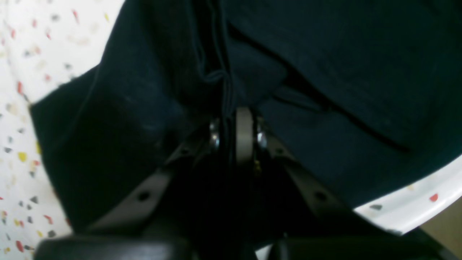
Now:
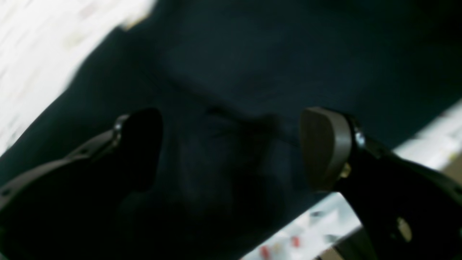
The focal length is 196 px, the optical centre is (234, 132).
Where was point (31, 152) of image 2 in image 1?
[91, 98]
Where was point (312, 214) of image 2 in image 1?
[371, 205]
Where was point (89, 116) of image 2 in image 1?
[159, 69]
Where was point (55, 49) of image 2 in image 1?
out of view
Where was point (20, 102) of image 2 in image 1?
[78, 48]
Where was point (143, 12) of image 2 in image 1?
out of view
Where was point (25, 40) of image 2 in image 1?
out of view
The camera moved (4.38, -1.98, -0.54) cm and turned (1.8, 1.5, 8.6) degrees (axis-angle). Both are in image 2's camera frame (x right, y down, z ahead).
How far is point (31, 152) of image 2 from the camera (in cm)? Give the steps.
In image 1: (91, 98)
Lens distortion: too large to triangulate
Depth by eye ≈ 14.7 cm
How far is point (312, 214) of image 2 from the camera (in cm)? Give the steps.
In image 1: (371, 205)
Lens distortion: small
With the camera's turn undone = (371, 205) rotated by (-1.8, -1.5, -8.6) degrees = (375, 190)
Shift in x = 375 - 312 = 63 px
Pixels from centre = 375 - 234 = 141 px
Depth = (focal length * move right - pixels from centre * move ahead) / shift = (196 * 4.38 - 141 * (-0.54)) / 63 = (858.48 - (-76.14)) / 63 = 934.62 / 63 = 14.8 cm
